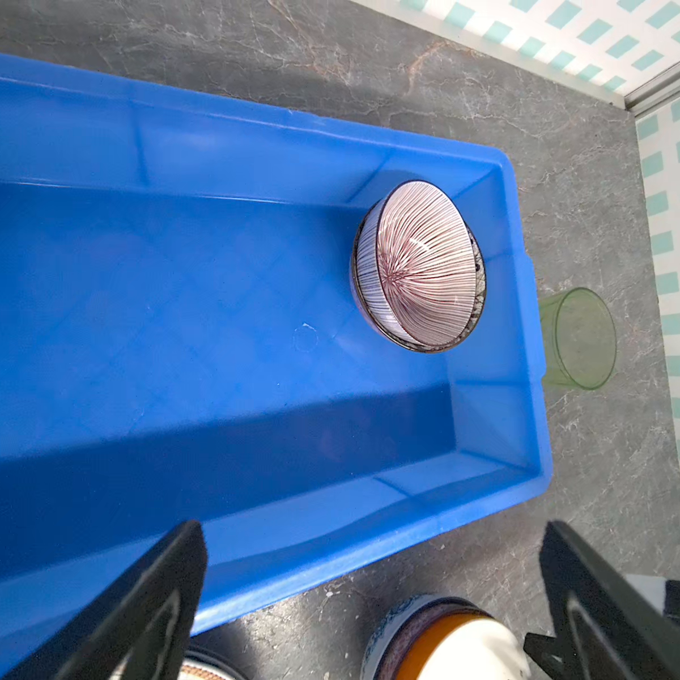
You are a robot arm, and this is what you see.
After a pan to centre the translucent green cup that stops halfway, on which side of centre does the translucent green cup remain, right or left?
right

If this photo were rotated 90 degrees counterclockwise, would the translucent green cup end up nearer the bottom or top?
top

